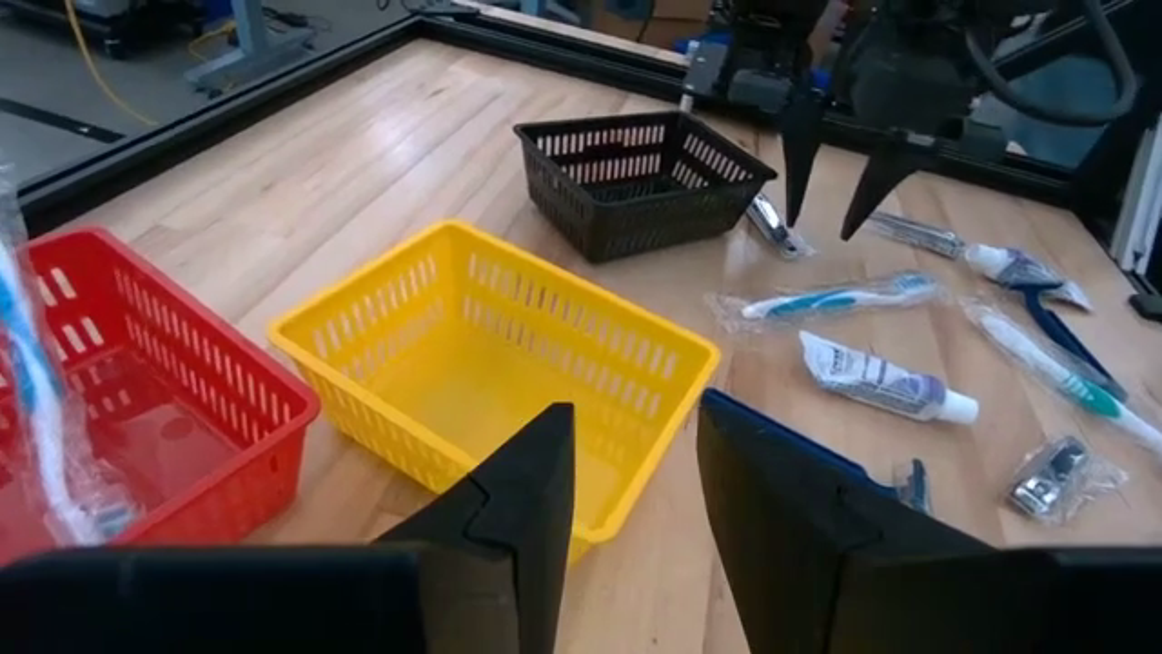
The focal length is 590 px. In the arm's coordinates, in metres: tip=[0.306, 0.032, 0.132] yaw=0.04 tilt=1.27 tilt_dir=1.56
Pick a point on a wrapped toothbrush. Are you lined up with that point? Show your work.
Wrapped toothbrush: pixel (46, 418)
Going straight down, the gripper lands: below the image
Gap right in the image ~ -0.180 m
Gap up in the image ~ 0.062 m
Image right, in the arm's axes = (cos(yaw), sin(yaw)) = (cos(0.04), sin(0.04)) = (0.999, 0.040)
Image up, in the arm's axes = (-sin(yaw), cos(yaw)) = (-0.040, 0.999)
Move = gap right * image right + gap up * image up = -0.180 * (0.999, 0.040) + 0.062 * (-0.040, 0.999) = (-0.182, 0.055) m
Goal = tip + move = (0.306, 0.032) + (-0.182, 0.055) = (0.124, 0.087) m
Distance to move = sqrt((-0.182)**2 + 0.055**2) = 0.190 m
Lined up (within 0.02 m)? 0.190 >= 0.02, so no
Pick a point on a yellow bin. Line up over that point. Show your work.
Yellow bin: pixel (492, 366)
Going straight down, the gripper lands: below the image
Gap right in the image ~ -0.038 m
Gap up in the image ~ 0.153 m
Image right, in the arm's axes = (cos(yaw), sin(yaw)) = (cos(0.04), sin(0.04)) = (0.999, 0.040)
Image up, in the arm's axes = (-sin(yaw), cos(yaw)) = (-0.040, 0.999)
Move = gap right * image right + gap up * image up = -0.038 * (0.999, 0.040) + 0.153 * (-0.040, 0.999) = (-0.044, 0.151) m
Goal = tip + move = (0.306, 0.032) + (-0.044, 0.151) = (0.262, 0.183) m
Distance to move = sqrt((-0.044)**2 + 0.151**2) = 0.157 m
Lined up to begin with (within 0.02 m)? 0.157 >= 0.02, so no
